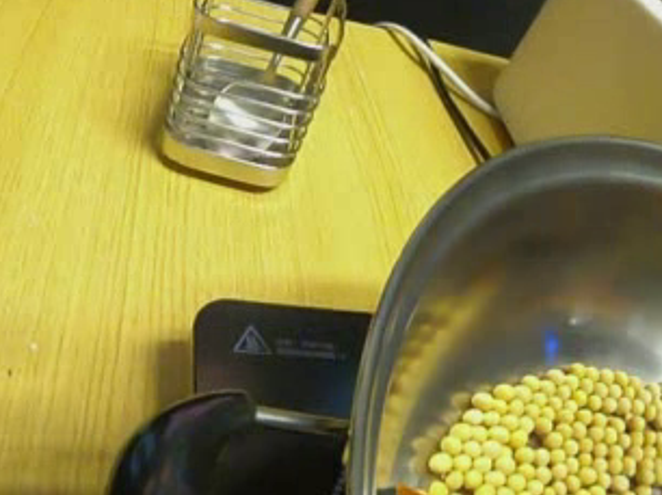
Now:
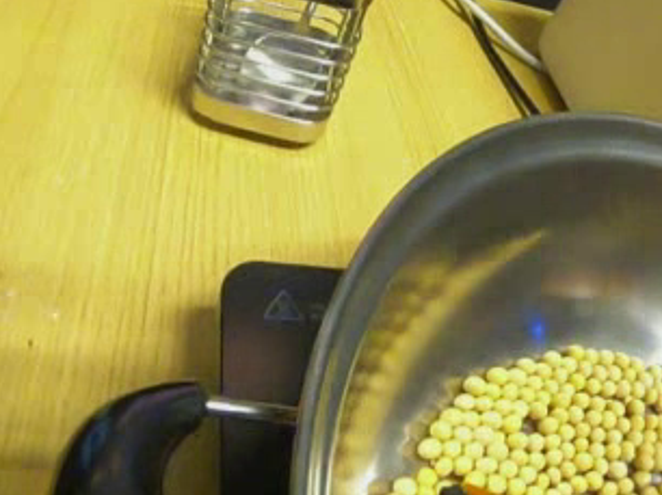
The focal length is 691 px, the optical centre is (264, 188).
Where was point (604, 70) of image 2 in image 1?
[555, 117]
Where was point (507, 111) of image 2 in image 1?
[463, 156]
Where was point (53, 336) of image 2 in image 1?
[31, 366]
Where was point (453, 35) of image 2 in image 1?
[411, 84]
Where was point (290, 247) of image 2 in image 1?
[257, 286]
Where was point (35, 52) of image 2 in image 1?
[10, 92]
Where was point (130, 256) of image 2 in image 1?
[104, 292]
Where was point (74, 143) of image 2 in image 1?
[49, 183]
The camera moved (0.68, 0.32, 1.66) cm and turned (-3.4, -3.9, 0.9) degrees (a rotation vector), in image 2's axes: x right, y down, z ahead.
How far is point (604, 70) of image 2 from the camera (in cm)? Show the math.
In image 1: (555, 117)
Lens distortion: too large to triangulate
Depth ≈ 39.4 cm
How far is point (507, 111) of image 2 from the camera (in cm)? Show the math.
In image 1: (463, 156)
Lens distortion: too large to triangulate
Depth ≈ 43.1 cm
